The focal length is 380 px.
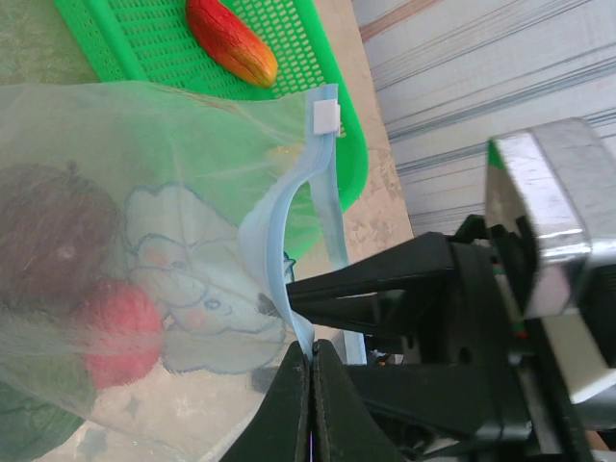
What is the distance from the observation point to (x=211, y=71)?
422 millimetres

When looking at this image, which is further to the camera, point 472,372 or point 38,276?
point 38,276

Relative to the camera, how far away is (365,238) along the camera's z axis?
0.629 meters

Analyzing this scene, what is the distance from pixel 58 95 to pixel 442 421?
33.9cm

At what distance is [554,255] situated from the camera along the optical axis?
0.084 meters

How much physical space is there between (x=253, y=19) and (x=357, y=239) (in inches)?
13.65

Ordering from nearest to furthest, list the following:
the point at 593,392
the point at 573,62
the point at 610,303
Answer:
the point at 610,303
the point at 593,392
the point at 573,62

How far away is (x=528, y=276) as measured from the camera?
0.314 feet

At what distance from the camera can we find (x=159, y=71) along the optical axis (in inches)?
14.65

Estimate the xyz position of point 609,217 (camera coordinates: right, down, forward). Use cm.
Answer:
(6.7, -0.3, 8.1)

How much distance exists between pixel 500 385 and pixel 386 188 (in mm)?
613

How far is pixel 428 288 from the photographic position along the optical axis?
15.3cm

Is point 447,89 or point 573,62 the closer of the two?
point 573,62

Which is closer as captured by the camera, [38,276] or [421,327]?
[421,327]

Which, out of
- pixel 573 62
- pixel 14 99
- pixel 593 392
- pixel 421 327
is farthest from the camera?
pixel 573 62

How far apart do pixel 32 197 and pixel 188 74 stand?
0.208 m

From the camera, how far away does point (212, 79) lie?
0.421 m

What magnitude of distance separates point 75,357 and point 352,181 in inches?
12.98

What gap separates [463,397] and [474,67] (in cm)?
71.9

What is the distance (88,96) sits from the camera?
295 mm

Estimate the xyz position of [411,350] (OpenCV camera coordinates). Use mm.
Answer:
(51, 58, 176)

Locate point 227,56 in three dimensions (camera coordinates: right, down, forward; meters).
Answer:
(-0.085, -0.191, 0.414)

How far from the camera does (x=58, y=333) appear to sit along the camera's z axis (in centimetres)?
24.3
